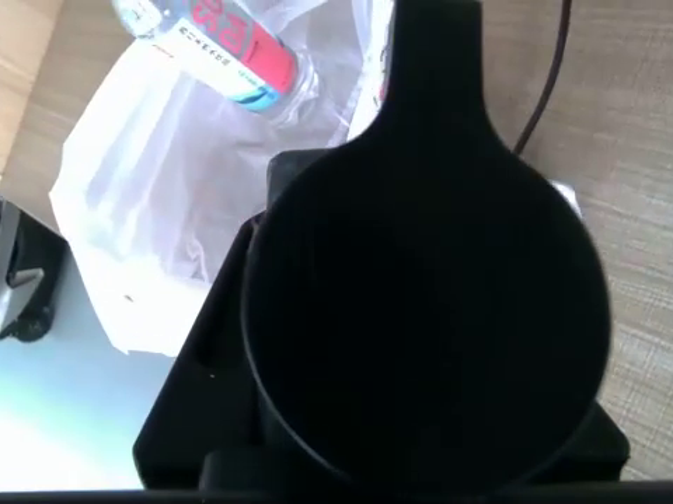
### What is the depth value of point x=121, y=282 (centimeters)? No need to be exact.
32 cm

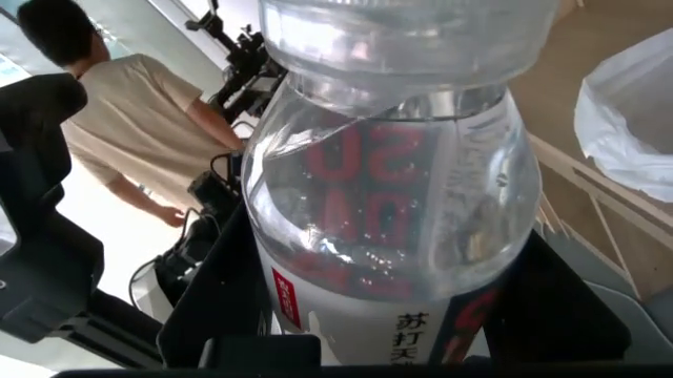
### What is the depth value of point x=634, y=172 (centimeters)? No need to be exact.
44 cm

